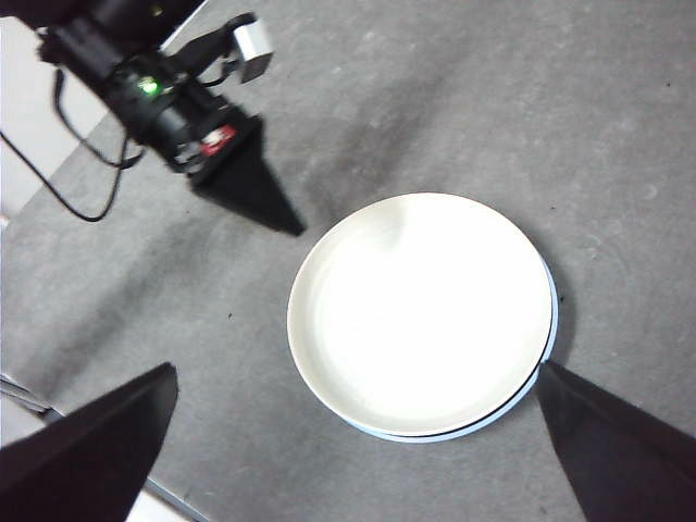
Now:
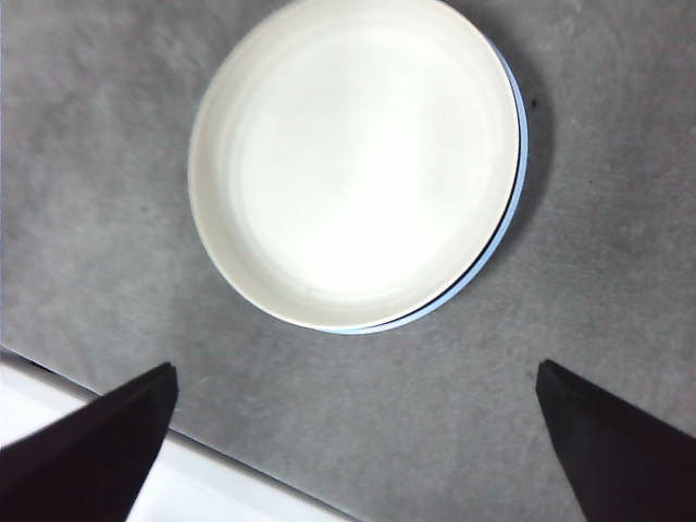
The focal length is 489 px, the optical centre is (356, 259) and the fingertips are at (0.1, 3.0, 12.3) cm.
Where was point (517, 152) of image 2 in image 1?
[549, 323]
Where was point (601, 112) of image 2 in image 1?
[612, 315]
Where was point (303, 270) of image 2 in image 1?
[360, 385]
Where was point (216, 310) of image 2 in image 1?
[272, 409]
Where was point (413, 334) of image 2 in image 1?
[445, 458]
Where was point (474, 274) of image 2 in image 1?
[505, 412]
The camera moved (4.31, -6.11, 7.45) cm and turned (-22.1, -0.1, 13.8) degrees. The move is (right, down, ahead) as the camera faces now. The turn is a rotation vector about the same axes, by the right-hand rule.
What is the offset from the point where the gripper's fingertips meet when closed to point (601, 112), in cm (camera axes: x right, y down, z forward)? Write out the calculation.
Match in image 1: (612, 315)
Lens distortion: small
With the camera's turn undone = (612, 315) rotated by (22.1, 0.1, -13.8) degrees = (610, 56)
Shift in y = 56 - 112 = -56 px
Pixels from centre = 56 - 259 = -203 px
Depth = (focal length × move down - pixels from centre × move ahead) / shift = (489 × (-6.11) - (-203) × 7.45) / (-56) = (-2987.79 - (-1512.35)) / (-56) = -1475.44 / (-56) = 26.3 cm
Right of the camera = (x - centre x) × depth / focal length = (601 - 356) × 26.3 / 489 = 13.2 cm
Down from the camera = (y - centre y) × depth / focal length = (112 - 259) × 26.3 / 489 = -7.9 cm
From the fingertips = (right, down, depth) - fingertips = (13.2, -7.9, 26.3) - (0.1, 3.0, 12.3) = (13.1, -10.9, 14.0) cm
Is that point where the fingertips would close? no
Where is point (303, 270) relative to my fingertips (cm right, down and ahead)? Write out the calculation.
Match in image 1: (360, 385)
Lens distortion: small
With the camera's turn undone = (360, 385) rotated by (22.1, 0.1, -13.8) degrees = (367, 191)
Shift in y = 191 - 270 = -79 px
Pixels from centre = 191 - 259 = -68 px
Depth = (focal length × move down - pixels from centre × move ahead) / shift = (489 × (-6.11) - (-68) × 7.45) / (-79) = (-2987.79 - (-506.6)) / (-79) = -2481.19 / (-79) = 31.4 cm
Right of the camera = (x - centre x) × depth / focal length = (303 - 356) × 31.4 / 489 = -3.4 cm
Down from the camera = (y - centre y) × depth / focal length = (270 - 259) × 31.4 / 489 = 0.7 cm
From the fingertips = (right, down, depth) - fingertips = (-3.4, 0.7, 31.4) - (0.1, 3.0, 12.3) = (-3.5, -2.3, 19.1) cm
Is that point where the fingertips would close? no
